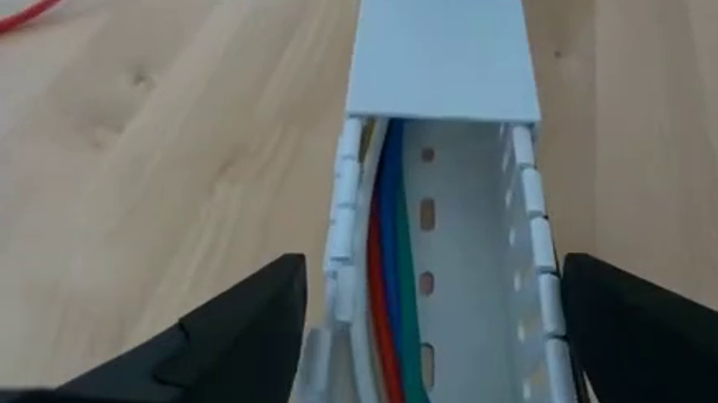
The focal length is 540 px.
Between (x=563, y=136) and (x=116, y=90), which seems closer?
(x=563, y=136)

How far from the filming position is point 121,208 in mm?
186

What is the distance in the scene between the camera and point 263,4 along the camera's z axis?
0.825ft

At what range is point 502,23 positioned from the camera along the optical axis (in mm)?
148

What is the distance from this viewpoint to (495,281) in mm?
153

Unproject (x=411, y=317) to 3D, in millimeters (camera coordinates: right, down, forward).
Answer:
(15, 32, 146)

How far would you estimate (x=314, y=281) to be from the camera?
16.7 cm

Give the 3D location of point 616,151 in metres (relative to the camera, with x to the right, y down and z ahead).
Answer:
(0.096, -0.019, 0.191)

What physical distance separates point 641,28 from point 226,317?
0.766ft

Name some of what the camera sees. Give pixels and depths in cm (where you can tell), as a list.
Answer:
- slotted white channel (441, 33): 14.6 cm
- cables (395, 296)

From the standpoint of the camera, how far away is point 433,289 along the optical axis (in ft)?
0.500

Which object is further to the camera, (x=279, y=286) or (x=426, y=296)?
(x=426, y=296)

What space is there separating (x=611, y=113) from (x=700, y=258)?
0.216 ft

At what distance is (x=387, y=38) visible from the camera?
0.145 m

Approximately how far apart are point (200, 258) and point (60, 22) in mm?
151

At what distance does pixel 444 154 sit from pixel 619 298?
9.6cm

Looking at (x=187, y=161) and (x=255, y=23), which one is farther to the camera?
(x=255, y=23)

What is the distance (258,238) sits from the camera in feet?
0.580
